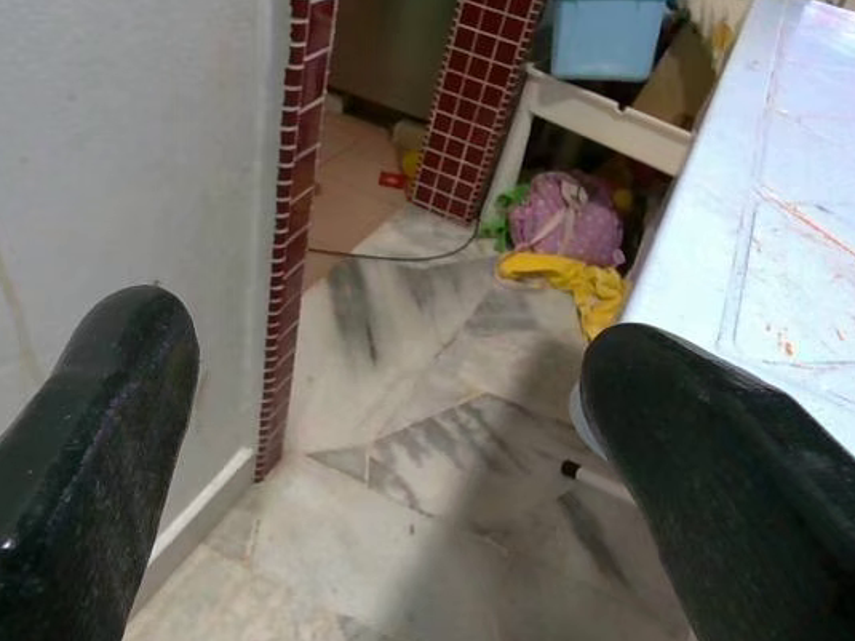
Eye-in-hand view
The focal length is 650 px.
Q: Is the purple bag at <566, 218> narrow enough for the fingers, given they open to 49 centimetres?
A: Yes
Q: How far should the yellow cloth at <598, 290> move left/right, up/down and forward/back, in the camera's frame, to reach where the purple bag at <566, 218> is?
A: Left 7 centimetres; up 16 centimetres; forward 1 centimetre
